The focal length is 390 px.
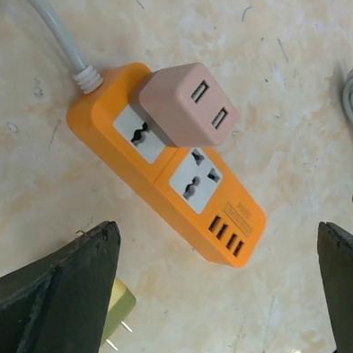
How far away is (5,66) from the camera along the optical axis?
8.28 inches

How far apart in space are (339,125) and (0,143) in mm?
343

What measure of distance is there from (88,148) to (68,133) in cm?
1.5

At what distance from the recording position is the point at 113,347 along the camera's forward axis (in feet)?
0.825

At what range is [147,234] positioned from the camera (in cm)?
26.5

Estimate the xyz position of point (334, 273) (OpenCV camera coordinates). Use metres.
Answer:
(0.052, 0.032, 0.122)

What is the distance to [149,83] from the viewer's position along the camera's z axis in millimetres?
208

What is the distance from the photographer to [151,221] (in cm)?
26.7

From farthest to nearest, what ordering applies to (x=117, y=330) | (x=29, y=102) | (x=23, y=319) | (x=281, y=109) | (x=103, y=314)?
(x=281, y=109)
(x=117, y=330)
(x=29, y=102)
(x=103, y=314)
(x=23, y=319)

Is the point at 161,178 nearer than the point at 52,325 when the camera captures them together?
No

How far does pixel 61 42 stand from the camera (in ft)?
0.704

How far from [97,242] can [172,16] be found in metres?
0.201

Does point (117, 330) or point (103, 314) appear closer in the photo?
point (103, 314)

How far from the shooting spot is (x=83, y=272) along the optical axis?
0.112 m

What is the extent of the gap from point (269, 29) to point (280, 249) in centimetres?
20.0

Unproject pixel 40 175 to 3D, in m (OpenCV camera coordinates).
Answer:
(-0.074, 0.000, 0.222)

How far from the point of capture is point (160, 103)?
7.76 inches
